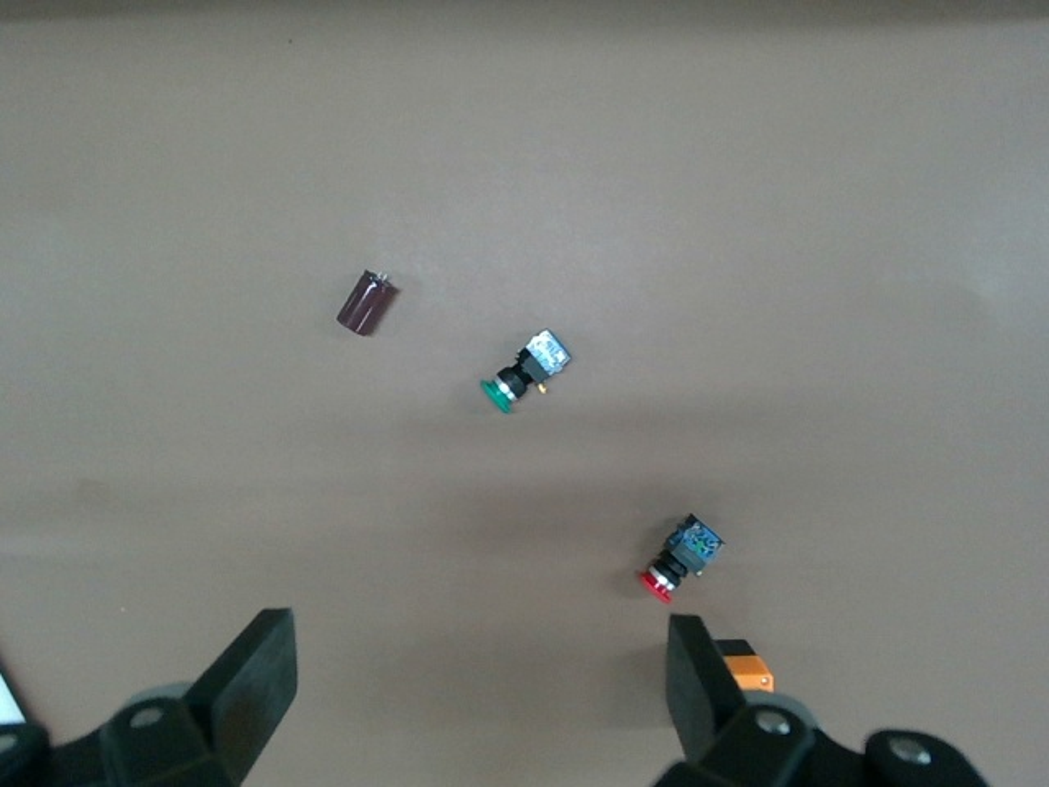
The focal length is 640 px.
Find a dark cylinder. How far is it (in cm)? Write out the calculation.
Location: (372, 294)
Opposite edges: (351, 328), (385, 274)
Span in pixels = √((385 - 351)² + (328 - 274)²) = 64 px
Real span ≈ 5.5 cm
Distance = focal length · real span / span in pixels = 640 · 5.5 / 64 = 55.0 cm
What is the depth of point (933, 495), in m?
0.586
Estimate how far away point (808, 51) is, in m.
0.543
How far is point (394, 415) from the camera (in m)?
0.581
